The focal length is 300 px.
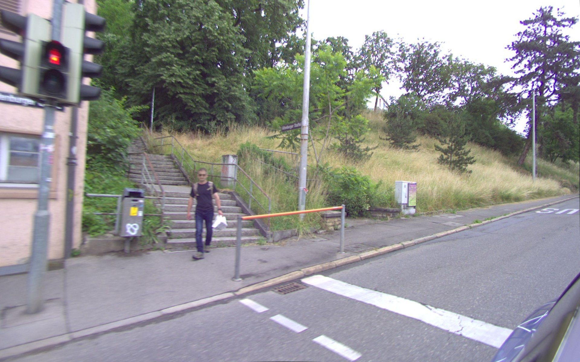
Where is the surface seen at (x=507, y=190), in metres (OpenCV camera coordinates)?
(14.22, 0.83, 19.29)

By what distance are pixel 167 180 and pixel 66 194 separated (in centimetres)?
639

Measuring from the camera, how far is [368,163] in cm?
1792

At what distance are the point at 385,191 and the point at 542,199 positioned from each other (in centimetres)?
1778

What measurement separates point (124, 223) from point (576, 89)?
1685 inches

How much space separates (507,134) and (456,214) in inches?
1412

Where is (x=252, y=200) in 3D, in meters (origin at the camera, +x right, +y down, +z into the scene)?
(-0.99, 0.64, 8.83)

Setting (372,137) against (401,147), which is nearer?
(401,147)

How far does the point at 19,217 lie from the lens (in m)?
4.82

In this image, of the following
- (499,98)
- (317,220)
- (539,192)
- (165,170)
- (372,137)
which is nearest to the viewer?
(317,220)

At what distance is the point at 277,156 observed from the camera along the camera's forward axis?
15121mm

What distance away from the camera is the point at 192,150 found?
15.0 meters

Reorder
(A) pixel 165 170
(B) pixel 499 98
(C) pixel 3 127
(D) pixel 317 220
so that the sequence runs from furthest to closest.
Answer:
(B) pixel 499 98
(A) pixel 165 170
(D) pixel 317 220
(C) pixel 3 127

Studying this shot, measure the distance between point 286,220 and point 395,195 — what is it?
557 cm

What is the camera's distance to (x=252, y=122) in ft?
83.4

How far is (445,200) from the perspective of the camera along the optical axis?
14069mm

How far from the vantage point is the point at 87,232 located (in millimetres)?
5435

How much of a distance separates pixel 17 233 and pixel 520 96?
163 feet

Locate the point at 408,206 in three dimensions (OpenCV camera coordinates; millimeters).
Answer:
(4801, 1083, 11737)

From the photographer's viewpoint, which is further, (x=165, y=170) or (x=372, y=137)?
(x=372, y=137)

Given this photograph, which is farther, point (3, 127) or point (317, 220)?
point (317, 220)

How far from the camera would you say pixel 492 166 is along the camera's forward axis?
91.5 ft

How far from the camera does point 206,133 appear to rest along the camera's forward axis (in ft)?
65.2
